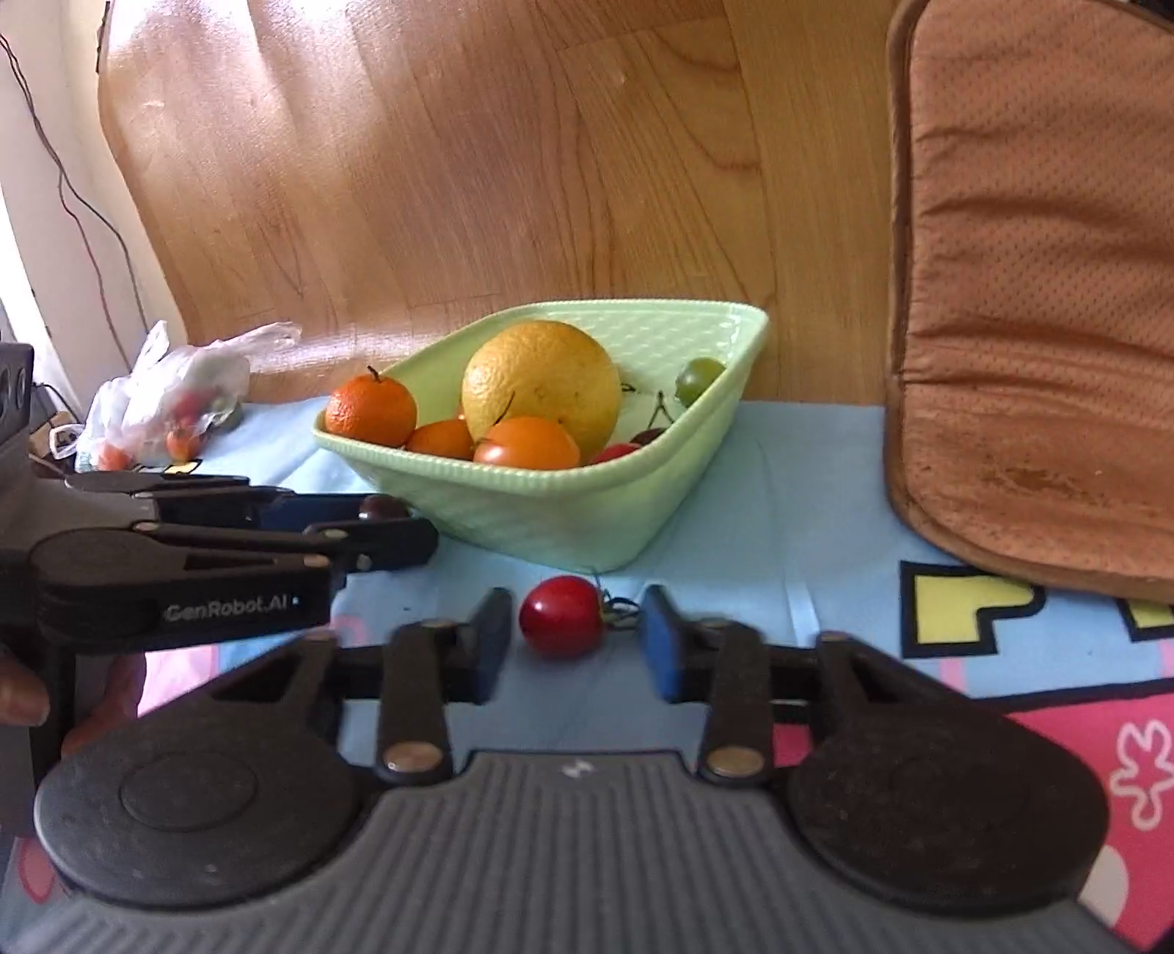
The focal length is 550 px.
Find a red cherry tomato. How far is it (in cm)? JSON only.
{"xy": [560, 615], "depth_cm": 15.1}
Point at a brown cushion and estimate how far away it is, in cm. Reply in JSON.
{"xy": [1028, 293], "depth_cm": 18.6}
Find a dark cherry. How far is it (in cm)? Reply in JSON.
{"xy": [382, 505], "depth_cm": 20.5}
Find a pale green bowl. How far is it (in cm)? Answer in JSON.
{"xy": [557, 514], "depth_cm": 16.1}
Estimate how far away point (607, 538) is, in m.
0.173
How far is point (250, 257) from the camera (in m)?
0.430
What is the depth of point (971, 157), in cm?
16.9
